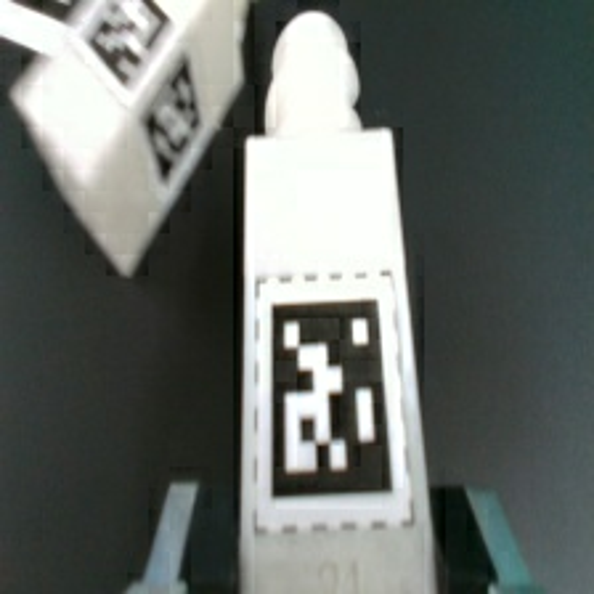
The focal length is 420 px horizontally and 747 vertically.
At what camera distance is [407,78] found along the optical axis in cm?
15.3

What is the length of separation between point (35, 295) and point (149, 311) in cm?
3.6

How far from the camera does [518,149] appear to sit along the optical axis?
0.474ft

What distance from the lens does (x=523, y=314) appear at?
12.9cm

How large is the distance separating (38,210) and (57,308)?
2.3cm

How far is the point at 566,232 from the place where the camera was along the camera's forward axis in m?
0.136

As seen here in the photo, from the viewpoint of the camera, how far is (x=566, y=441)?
120mm

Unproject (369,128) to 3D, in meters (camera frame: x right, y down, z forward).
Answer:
(0.024, -0.033, 0.148)

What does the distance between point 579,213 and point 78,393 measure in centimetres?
16.0

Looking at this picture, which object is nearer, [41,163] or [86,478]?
[86,478]

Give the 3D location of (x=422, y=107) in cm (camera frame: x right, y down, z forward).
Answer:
(4.3, -3.7, 15.0)

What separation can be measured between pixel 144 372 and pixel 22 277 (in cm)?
4.4

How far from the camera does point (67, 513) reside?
0.374 feet

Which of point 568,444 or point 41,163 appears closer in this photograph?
point 568,444

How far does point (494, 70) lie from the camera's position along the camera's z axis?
6.07 inches

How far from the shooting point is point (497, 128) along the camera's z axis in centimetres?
14.7
